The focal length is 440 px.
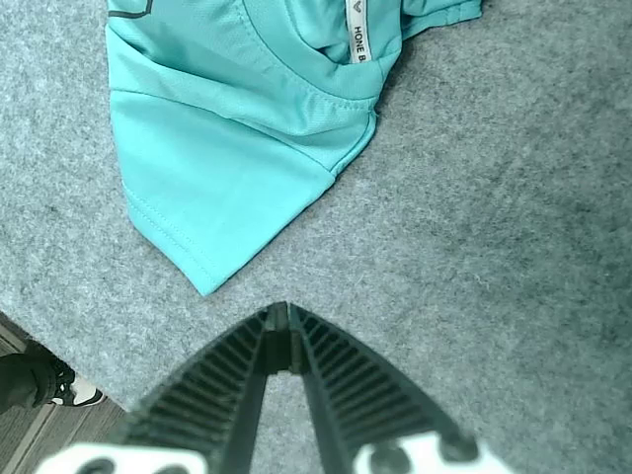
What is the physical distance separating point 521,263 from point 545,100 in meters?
0.084

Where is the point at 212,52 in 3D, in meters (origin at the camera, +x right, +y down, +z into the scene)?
(-0.053, -0.096, 0.233)

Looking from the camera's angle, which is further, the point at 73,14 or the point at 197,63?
the point at 73,14

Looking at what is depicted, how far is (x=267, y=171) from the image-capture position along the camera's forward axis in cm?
25.0

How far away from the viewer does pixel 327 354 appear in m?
0.108

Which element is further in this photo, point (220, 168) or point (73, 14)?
point (73, 14)

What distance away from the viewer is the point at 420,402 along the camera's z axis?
0.089 m

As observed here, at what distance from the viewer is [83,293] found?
28.1 centimetres

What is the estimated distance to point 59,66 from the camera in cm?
28.1

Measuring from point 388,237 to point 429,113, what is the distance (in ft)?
0.229

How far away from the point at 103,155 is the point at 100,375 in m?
0.137

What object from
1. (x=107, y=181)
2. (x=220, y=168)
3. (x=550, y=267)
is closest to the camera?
(x=550, y=267)

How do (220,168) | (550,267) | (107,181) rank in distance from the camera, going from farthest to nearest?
(107,181), (220,168), (550,267)

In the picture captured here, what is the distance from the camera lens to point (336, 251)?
9.84 inches

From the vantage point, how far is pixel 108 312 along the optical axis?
0.278 meters

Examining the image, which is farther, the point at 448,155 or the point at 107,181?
the point at 107,181

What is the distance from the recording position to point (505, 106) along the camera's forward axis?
0.759 ft

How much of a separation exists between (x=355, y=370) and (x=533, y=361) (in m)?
0.169

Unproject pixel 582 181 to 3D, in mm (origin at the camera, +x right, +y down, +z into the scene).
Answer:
(135, -29, 226)

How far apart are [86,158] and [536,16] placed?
26.8cm

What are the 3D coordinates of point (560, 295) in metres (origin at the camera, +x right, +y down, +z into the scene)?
(0.125, 0.029, 0.228)

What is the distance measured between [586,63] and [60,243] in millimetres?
315

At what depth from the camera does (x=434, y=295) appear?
0.788 ft
